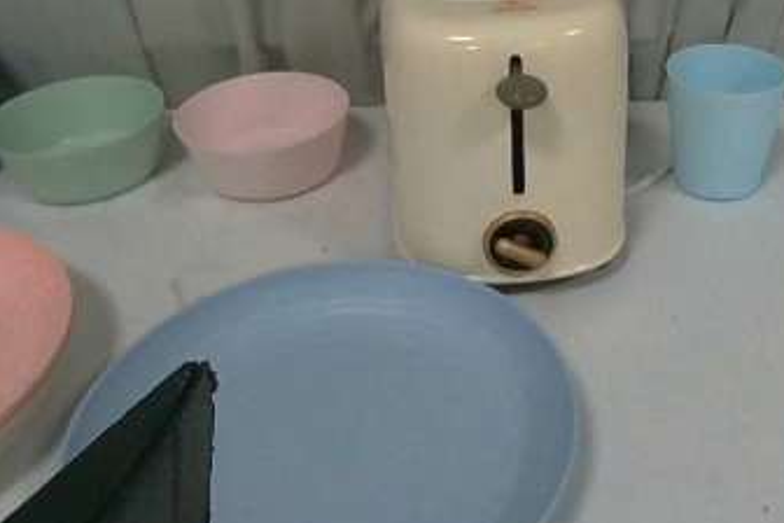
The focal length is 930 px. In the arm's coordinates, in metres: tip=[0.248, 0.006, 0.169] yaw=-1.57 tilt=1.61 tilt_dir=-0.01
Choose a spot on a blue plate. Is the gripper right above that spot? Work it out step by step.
Blue plate: pixel (330, 449)
Where the gripper would land: below the image
Error right in the image ≈ -0.085 m
Error up in the image ≈ 0.238 m
Image right, in the arm's axes = (cos(yaw), sin(yaw)) = (cos(-1.57), sin(-1.57)) = (0.001, -1.000)
Image up, in the arm's axes = (-sin(yaw), cos(yaw)) = (1.000, 0.001)
Move = error right · image right + error up · image up = -0.085 · (0.001, -1.000) + 0.238 · (1.000, 0.001) = (0.238, 0.085) m
New position = tip + move = (0.248, 0.006) + (0.238, 0.085) = (0.486, 0.091) m
Length of the move = √(0.238² + 0.085²) = 0.253 m
Lined up (within 0.02 m)? 0.253 ≥ 0.02, so no
